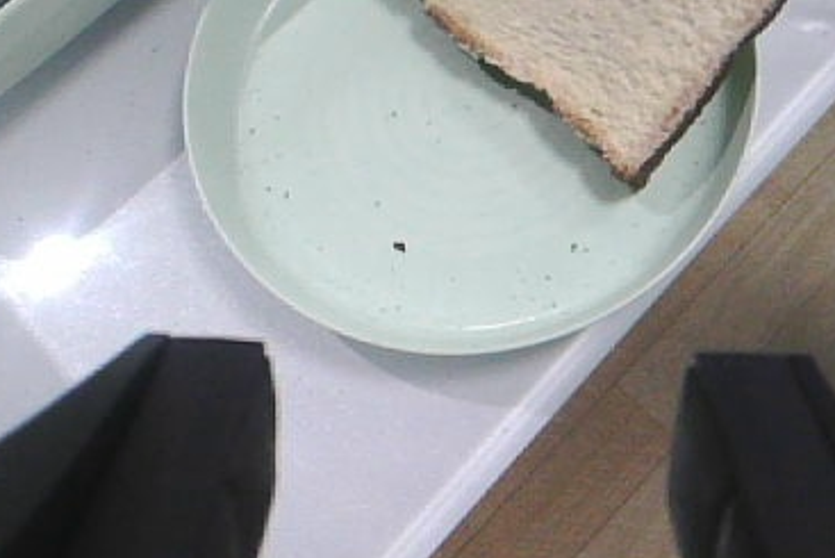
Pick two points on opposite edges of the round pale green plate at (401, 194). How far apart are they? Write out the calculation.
True span ≈ 17.4 cm
Edges: (203, 20), (677, 256)
Span in pixels = sqrt((677 - 203)^2 + (256 - 20)^2) = 530 px
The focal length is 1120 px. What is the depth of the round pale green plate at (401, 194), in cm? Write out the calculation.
Distance = focal length * true span / span in pixels = 1120 * 17.4 / 530 = 36.8 cm
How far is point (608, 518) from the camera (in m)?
1.017
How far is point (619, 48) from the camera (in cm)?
34.4
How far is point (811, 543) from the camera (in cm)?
8.5
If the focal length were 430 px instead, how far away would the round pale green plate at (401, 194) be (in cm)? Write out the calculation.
Distance = focal length * true span / span in pixels = 430 * 17.4 / 530 = 14.1 cm
